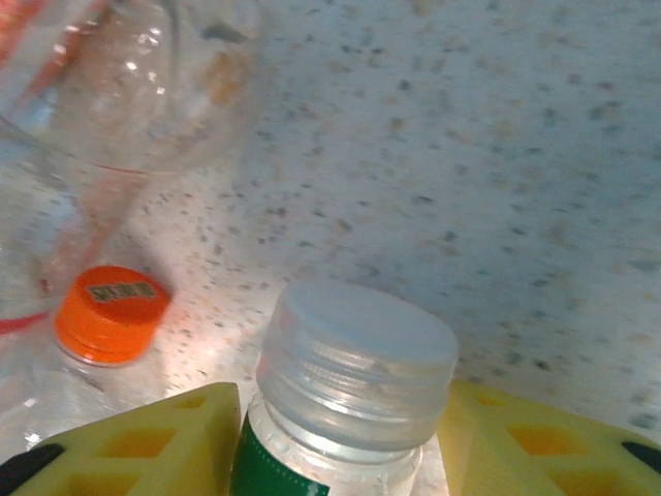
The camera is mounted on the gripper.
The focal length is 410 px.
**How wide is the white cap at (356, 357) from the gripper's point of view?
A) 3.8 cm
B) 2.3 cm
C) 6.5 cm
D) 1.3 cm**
A

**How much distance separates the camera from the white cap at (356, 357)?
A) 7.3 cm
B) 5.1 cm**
A

